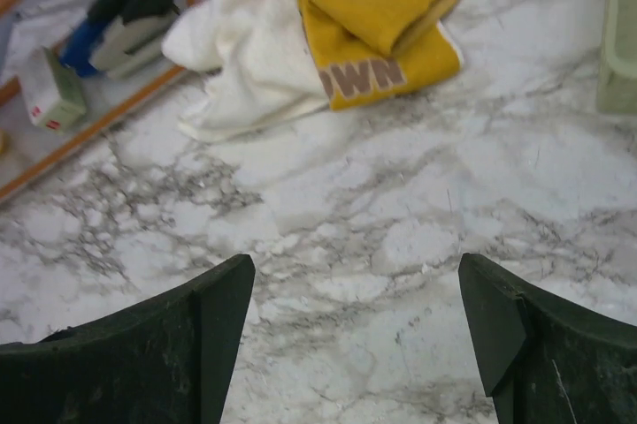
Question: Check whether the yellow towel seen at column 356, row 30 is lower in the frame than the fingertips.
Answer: No.

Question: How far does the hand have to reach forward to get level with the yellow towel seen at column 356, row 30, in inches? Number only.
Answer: 10.9

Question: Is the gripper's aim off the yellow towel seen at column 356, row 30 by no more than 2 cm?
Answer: No.

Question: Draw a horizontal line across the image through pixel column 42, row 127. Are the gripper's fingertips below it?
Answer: Yes.

